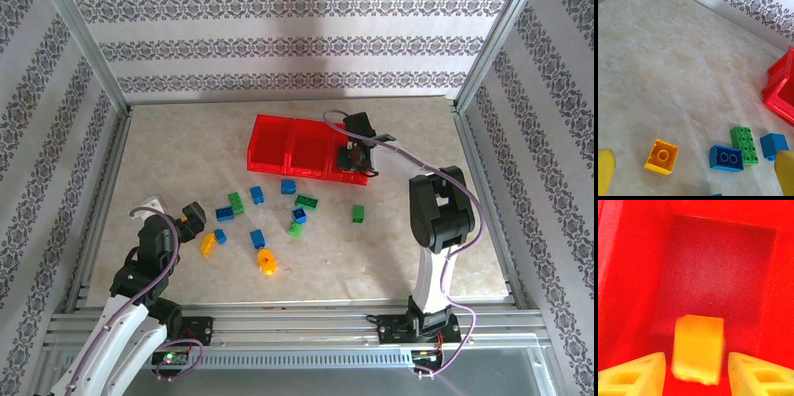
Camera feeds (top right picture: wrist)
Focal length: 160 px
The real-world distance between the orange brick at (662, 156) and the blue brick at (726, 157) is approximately 10.2 centimetres.
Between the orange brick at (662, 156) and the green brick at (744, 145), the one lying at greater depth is the green brick.
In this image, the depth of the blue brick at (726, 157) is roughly 24.4 centimetres.
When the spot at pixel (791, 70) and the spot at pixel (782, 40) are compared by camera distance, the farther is the spot at pixel (782, 40).
